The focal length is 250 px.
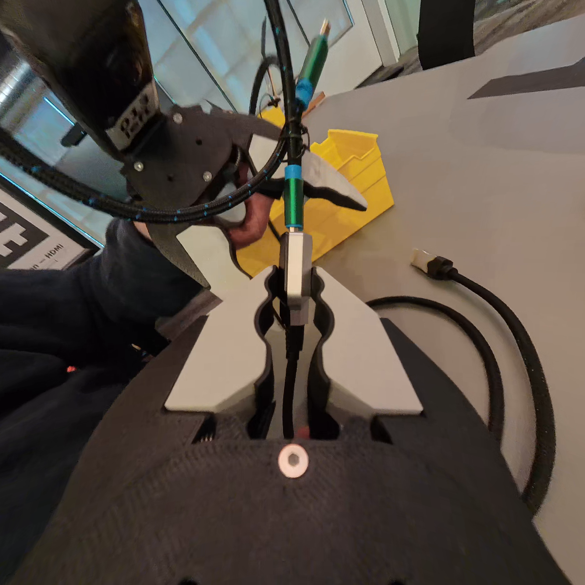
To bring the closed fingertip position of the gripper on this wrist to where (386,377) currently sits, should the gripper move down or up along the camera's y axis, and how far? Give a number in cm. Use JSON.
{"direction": "down", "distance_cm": 4.0}

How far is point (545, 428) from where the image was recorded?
0.450 ft

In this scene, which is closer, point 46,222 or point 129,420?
point 129,420

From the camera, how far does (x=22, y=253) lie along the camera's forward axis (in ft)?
1.897

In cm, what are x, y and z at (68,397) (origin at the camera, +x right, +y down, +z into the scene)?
(-25.8, 12.1, 28.3)

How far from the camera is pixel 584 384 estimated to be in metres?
0.145

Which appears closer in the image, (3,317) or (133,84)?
(133,84)

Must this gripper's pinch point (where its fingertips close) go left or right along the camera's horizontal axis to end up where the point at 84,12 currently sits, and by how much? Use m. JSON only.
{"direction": "left", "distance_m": 0.067}

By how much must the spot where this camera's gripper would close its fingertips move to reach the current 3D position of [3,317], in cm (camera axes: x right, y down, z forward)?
(-35.3, 4.6, 14.7)

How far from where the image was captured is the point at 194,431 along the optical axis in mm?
58

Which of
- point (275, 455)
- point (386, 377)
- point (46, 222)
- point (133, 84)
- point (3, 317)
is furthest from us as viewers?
point (46, 222)

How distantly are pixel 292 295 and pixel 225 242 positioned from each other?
6.6cm

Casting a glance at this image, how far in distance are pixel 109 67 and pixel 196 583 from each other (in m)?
0.154

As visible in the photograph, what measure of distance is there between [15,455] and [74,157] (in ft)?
13.420

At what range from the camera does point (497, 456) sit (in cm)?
5.4

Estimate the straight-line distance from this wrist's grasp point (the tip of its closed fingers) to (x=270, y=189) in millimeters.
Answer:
68

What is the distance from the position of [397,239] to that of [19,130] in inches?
233.16

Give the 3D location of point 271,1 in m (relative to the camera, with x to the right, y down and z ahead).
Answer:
(-0.009, -0.123, 0.103)

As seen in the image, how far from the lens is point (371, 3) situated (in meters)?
3.623

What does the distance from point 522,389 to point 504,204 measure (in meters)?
0.196

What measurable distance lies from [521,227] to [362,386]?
0.267 metres

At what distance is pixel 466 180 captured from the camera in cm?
31.2

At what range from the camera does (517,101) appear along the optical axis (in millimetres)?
351

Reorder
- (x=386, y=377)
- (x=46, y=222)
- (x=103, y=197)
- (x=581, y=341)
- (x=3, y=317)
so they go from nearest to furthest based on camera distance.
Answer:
(x=386, y=377) → (x=103, y=197) → (x=581, y=341) → (x=3, y=317) → (x=46, y=222)

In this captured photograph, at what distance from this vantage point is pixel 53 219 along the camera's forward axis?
0.622 metres

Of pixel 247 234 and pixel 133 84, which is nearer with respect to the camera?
pixel 133 84

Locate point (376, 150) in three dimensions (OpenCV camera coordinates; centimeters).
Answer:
(10.8, -18.1, 31.3)
